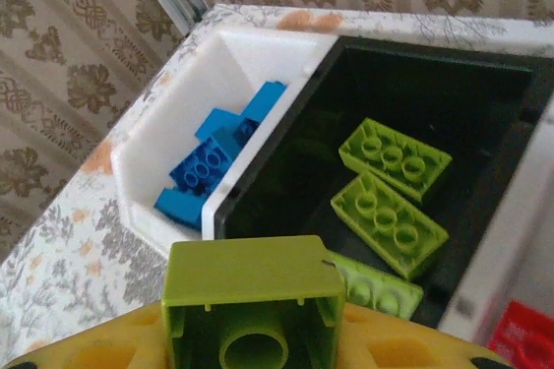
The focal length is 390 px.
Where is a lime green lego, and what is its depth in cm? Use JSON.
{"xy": [262, 340], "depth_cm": 8.2}
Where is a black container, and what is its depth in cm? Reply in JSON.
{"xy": [474, 104], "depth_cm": 20.6}
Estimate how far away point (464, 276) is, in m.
0.143
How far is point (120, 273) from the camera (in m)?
0.333
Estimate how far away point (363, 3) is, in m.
0.384
